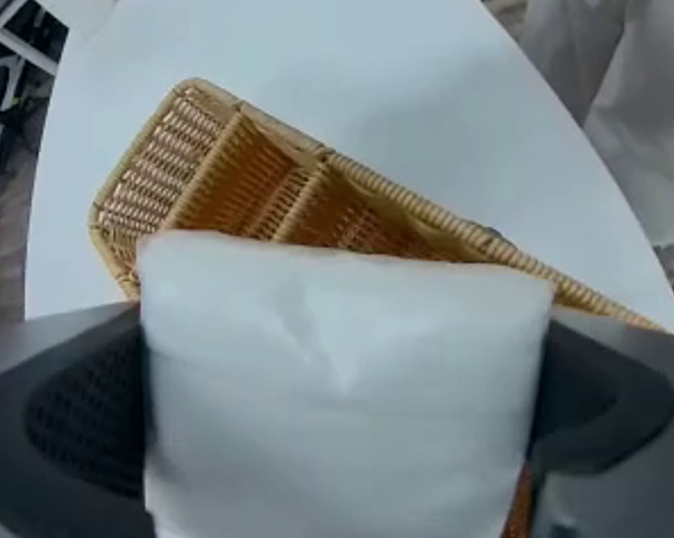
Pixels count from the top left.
- The spot at pixel (418, 48): less than 150 mm from camera?
= No
- Between the spot at pixel (420, 221) and the spot at pixel (316, 53), what's closest to the camera?
= spot at pixel (420, 221)
- Which has the larger distance to the camera, the spot at pixel (60, 35) or the spot at pixel (479, 196)?
= spot at pixel (60, 35)
